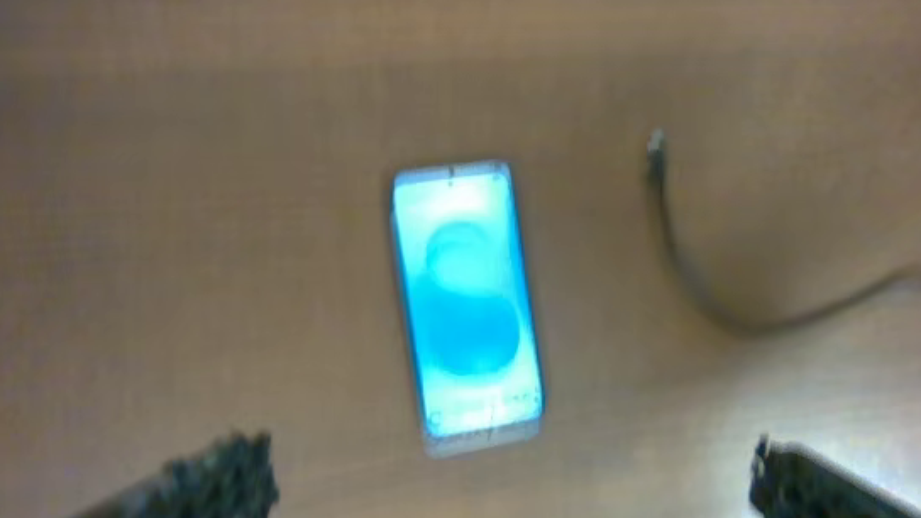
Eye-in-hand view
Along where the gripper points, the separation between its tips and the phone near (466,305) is 0.23 meters.
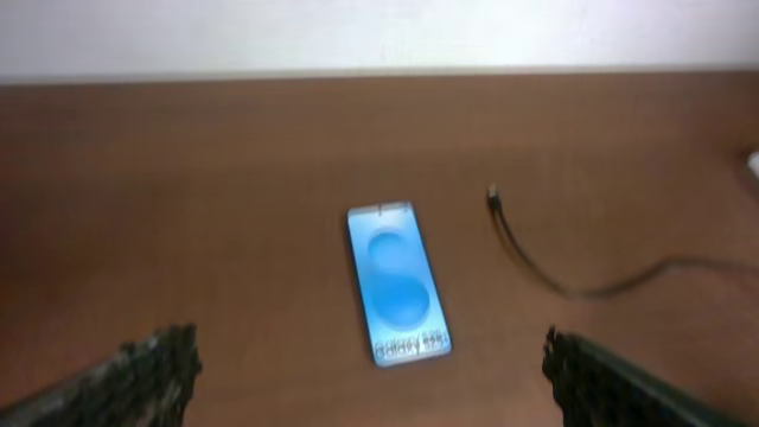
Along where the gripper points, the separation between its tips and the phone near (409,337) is 0.19 meters.
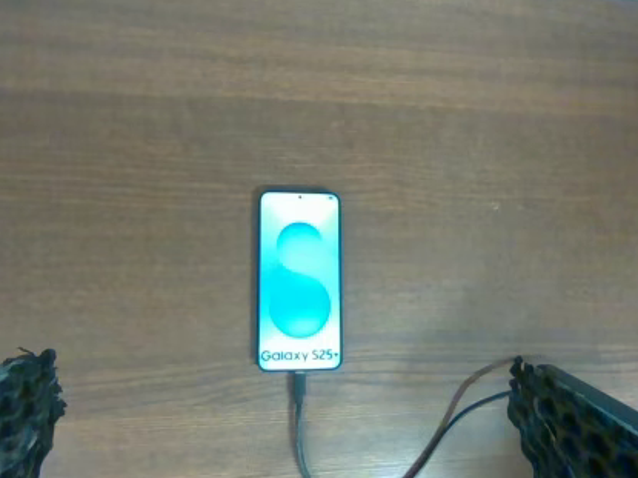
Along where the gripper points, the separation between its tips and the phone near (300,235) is 0.33 meters.
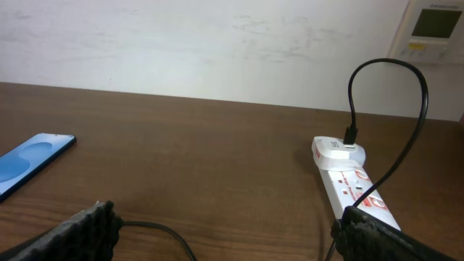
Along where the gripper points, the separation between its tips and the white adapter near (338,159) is 0.22 meters.
